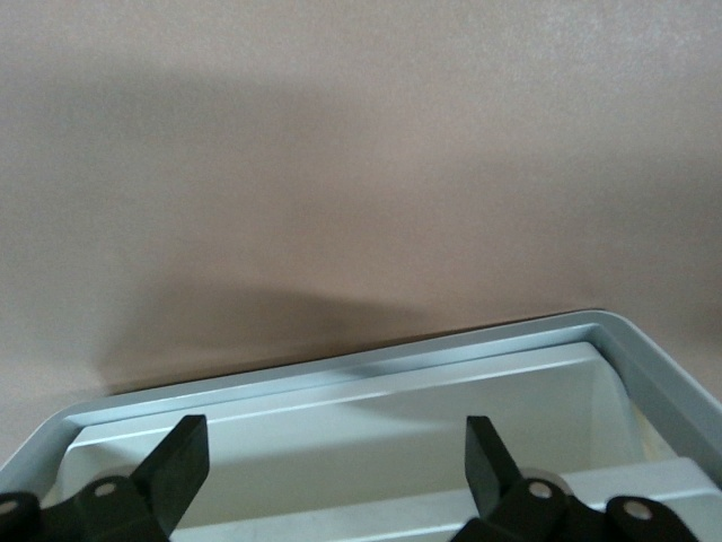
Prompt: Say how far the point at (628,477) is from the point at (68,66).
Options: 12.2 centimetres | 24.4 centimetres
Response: 24.4 centimetres

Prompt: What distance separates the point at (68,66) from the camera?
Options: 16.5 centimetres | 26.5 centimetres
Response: 16.5 centimetres

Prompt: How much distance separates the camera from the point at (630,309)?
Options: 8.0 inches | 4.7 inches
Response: 8.0 inches

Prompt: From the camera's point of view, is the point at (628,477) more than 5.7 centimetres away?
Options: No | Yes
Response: Yes

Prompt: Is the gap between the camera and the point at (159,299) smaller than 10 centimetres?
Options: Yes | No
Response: No

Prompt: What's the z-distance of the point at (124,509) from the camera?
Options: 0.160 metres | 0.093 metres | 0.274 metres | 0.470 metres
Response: 0.093 metres

